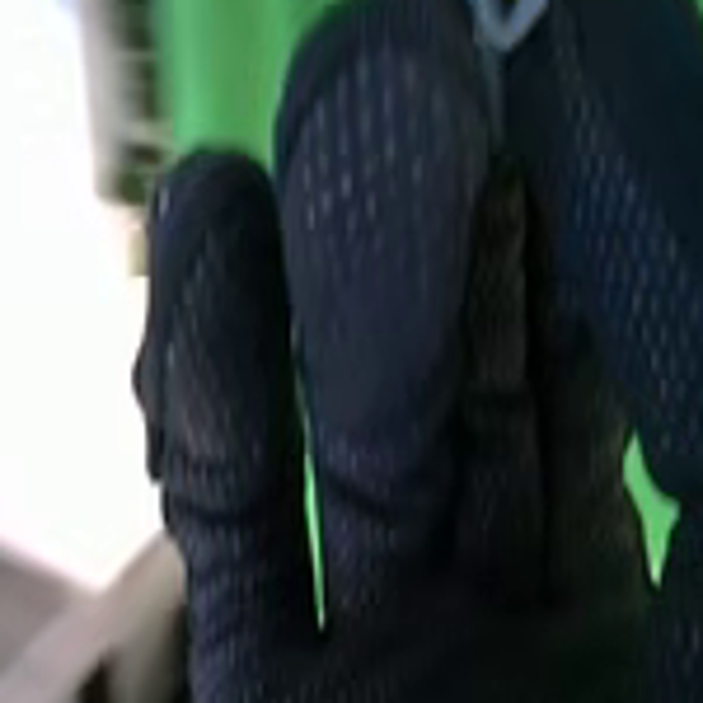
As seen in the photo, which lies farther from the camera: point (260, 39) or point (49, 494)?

point (49, 494)

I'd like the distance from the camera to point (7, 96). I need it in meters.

2.83 m

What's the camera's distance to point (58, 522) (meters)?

3.24 m

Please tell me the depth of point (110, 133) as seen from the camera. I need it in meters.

2.82 m

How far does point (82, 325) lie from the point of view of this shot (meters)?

2.98 m

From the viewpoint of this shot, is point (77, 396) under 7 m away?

yes

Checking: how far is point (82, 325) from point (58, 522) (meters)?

0.74 m

